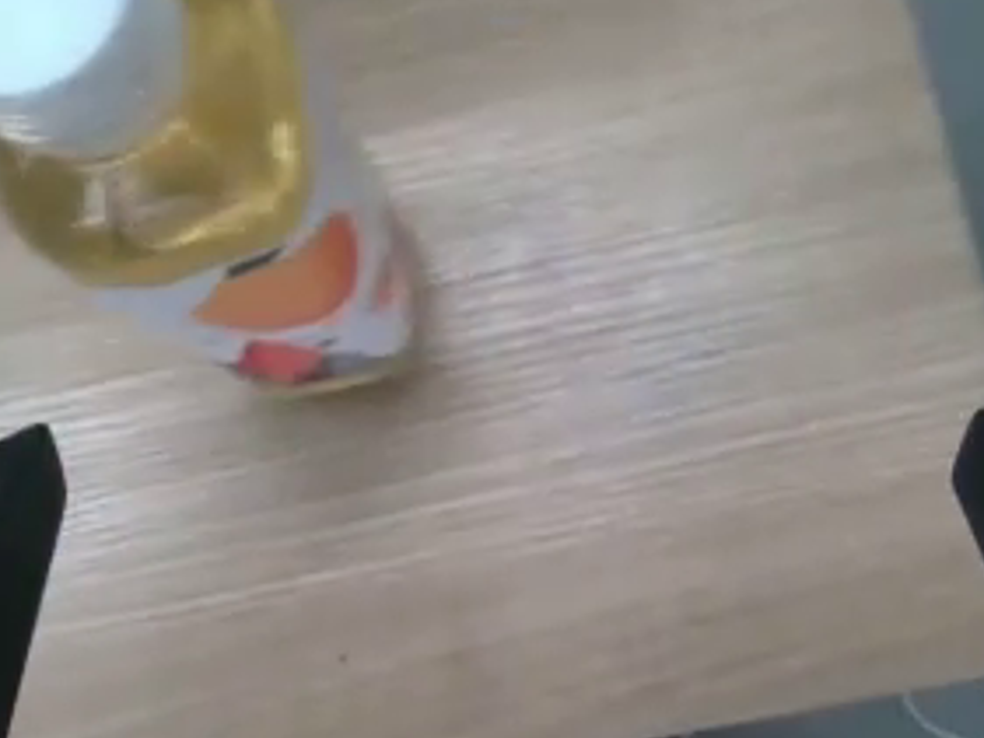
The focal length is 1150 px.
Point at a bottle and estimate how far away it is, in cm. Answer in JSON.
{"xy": [183, 176], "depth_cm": 21.1}
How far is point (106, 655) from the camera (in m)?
0.35
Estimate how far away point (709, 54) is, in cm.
35.1
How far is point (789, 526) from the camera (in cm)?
33.6
